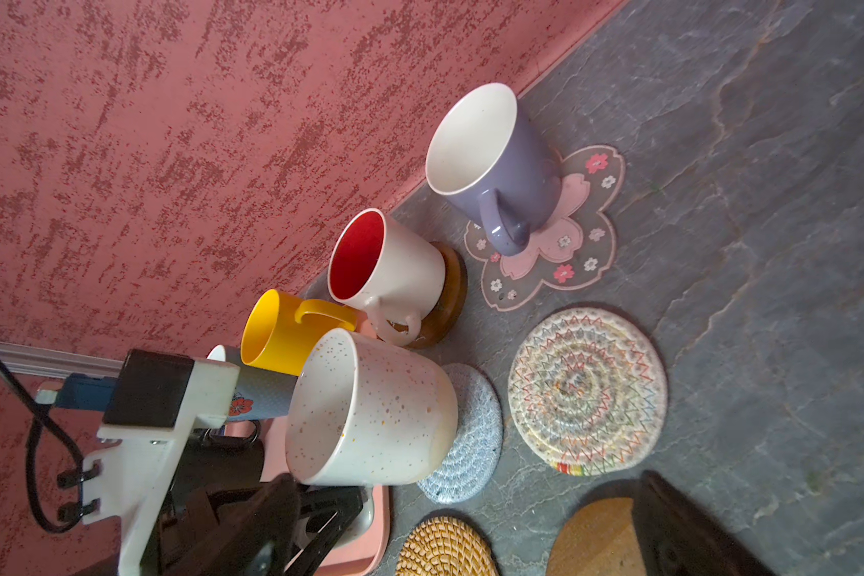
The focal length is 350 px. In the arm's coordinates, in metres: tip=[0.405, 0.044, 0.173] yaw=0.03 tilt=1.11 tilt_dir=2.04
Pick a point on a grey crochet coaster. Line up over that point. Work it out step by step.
Grey crochet coaster: at (471, 441)
Where the gripper would land: (633, 489)
Gap right in the image: about -0.112 m
Gap up in the image: about 0.032 m
Image right, in the arm's axes = (cos(yaw), sin(yaw)) = (cos(0.03), sin(0.03)) = (1.000, 0.030)
Image up, in the arm's axes = (-sin(yaw), cos(yaw)) = (-0.030, 1.000)
Move = gap right * image right + gap up * image up = -0.112 * (1.000, 0.030) + 0.032 * (-0.030, 1.000) = (-0.113, 0.029) m
Target = tip + move = (0.405, 0.044) + (-0.113, 0.029) = (0.292, 0.073) m
Length of the move = sqrt((-0.113)^2 + 0.029^2) = 0.117 m
Already lined up (within 0.02 m)? 0.117 >= 0.02, so no
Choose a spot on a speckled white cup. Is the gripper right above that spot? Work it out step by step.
Speckled white cup: at (369, 410)
Where the gripper would land: (633, 489)
Gap right in the image: about -0.098 m
Gap up in the image: about 0.039 m
Image right, in the arm's axes = (cos(yaw), sin(yaw)) = (cos(0.03), sin(0.03)) = (1.000, 0.030)
Image up, in the arm's axes = (-sin(yaw), cos(yaw)) = (-0.030, 1.000)
Move = gap right * image right + gap up * image up = -0.098 * (1.000, 0.030) + 0.039 * (-0.030, 1.000) = (-0.099, 0.036) m
Target = tip + move = (0.405, 0.044) + (-0.099, 0.036) = (0.306, 0.080) m
Length of the move = sqrt((-0.099)^2 + 0.036^2) = 0.105 m
Lined up (within 0.02 m)? 0.105 >= 0.02, so no
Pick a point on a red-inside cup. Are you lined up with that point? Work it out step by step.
Red-inside cup: at (388, 271)
Where the gripper would land: (633, 489)
Gap right in the image: about -0.133 m
Gap up in the image: about 0.151 m
Image right, in the arm's axes = (cos(yaw), sin(yaw)) = (cos(0.03), sin(0.03)) = (1.000, 0.030)
Image up, in the arm's axes = (-sin(yaw), cos(yaw)) = (-0.030, 1.000)
Move = gap right * image right + gap up * image up = -0.133 * (1.000, 0.030) + 0.151 * (-0.030, 1.000) = (-0.138, 0.147) m
Target = tip + move = (0.405, 0.044) + (-0.138, 0.147) = (0.267, 0.191) m
Length of the move = sqrt((-0.138)^2 + 0.147^2) = 0.202 m
Lined up (within 0.02 m)? 0.202 >= 0.02, so no
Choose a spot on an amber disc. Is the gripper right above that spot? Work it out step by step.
Amber disc: at (445, 309)
Where the gripper would land: (633, 489)
Gap right in the image: about -0.132 m
Gap up in the image: about 0.144 m
Image right, in the arm's axes = (cos(yaw), sin(yaw)) = (cos(0.03), sin(0.03)) = (1.000, 0.030)
Image up, in the arm's axes = (-sin(yaw), cos(yaw)) = (-0.030, 1.000)
Move = gap right * image right + gap up * image up = -0.132 * (1.000, 0.030) + 0.144 * (-0.030, 1.000) = (-0.136, 0.140) m
Target = tip + move = (0.405, 0.044) + (-0.136, 0.140) = (0.269, 0.184) m
Length of the move = sqrt((-0.136)^2 + 0.140^2) = 0.195 m
Lined up (within 0.02 m)? 0.195 >= 0.02, so no
